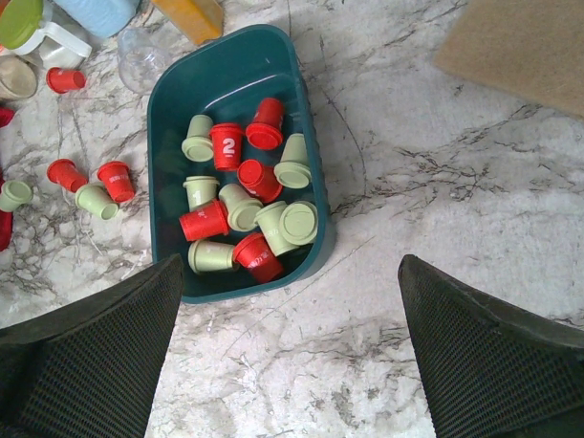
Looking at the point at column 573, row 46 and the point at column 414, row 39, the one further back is the point at column 414, row 39.
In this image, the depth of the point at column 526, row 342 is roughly 68 millimeters.
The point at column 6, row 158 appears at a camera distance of 588 millimeters.
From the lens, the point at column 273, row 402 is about 329 millimeters away.
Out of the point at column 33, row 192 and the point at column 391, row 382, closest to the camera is the point at column 391, row 382.
